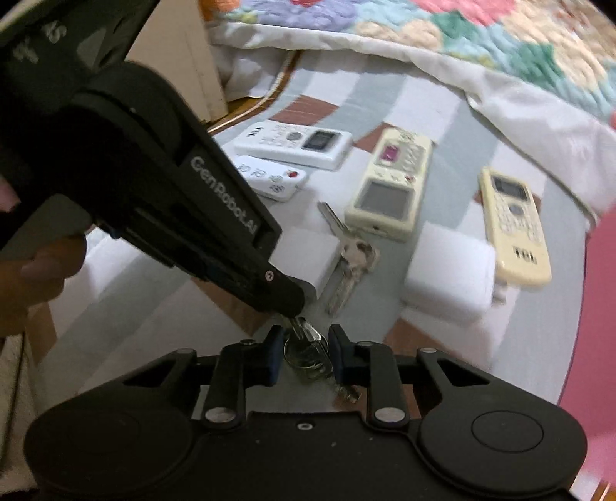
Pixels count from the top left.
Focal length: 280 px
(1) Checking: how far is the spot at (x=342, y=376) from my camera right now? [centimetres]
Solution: approx. 9.4 cm
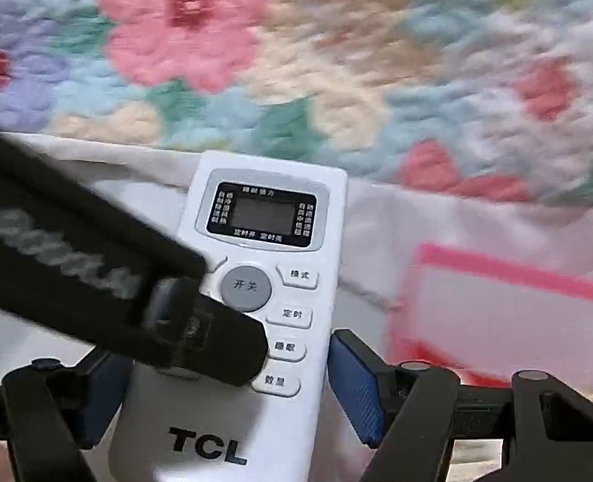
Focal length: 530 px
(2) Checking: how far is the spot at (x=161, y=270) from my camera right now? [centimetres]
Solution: approx. 7.5 cm
